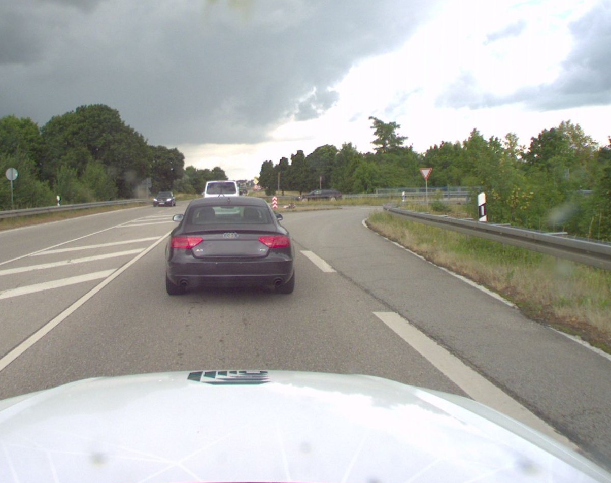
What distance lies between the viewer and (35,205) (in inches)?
1067

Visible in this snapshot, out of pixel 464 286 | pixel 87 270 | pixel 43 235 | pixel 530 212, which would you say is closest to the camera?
pixel 464 286

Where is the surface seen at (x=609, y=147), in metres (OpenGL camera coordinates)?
(34.85, 11.33, -64.25)

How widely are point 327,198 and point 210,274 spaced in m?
40.8

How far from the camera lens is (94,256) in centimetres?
1084

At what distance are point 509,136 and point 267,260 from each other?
78.4m

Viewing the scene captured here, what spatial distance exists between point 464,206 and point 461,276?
91.6 ft

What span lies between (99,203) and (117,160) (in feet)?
64.4

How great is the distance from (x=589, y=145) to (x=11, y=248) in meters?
74.5

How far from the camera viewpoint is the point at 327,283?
800 cm

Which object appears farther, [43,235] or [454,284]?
[43,235]

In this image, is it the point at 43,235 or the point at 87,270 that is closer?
the point at 87,270

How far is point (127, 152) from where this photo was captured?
52357 mm

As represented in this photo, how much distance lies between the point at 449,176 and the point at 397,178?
1439 cm

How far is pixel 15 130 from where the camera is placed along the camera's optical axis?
47126mm

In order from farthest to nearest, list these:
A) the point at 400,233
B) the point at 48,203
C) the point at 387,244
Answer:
1. the point at 48,203
2. the point at 400,233
3. the point at 387,244

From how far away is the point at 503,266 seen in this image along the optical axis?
859cm

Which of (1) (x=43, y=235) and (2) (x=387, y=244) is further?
(1) (x=43, y=235)

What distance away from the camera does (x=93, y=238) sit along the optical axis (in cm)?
1483

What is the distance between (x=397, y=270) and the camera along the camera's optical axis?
30.4 feet

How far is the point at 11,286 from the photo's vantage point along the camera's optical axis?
7.32 metres

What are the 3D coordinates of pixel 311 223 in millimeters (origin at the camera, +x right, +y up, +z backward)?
(66, 789, -21556)

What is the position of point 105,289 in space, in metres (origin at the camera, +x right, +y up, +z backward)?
(-3.08, -0.74, -7.20)
